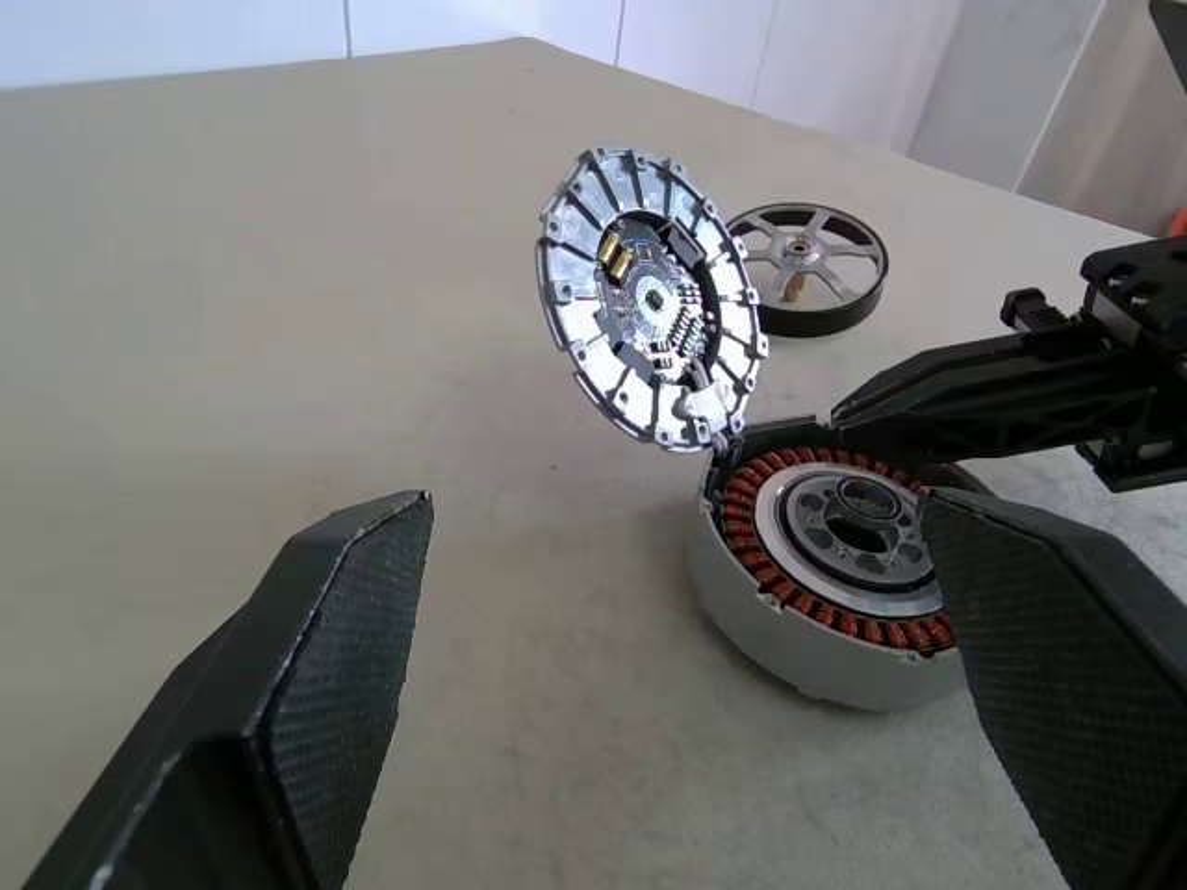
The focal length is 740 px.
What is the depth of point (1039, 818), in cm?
7.6
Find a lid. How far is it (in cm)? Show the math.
Pixel: (650, 297)
Edge pixels: (612, 148), (687, 449)
Span in the image = √((687 - 612)² + (449 - 148)²) = 310 px
Actual span ≈ 8.0 cm
Distance = focal length · actual span / span in the image = 740 · 8.0 / 310 = 19.1 cm
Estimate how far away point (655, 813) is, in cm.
15.6
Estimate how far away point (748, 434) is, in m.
0.214
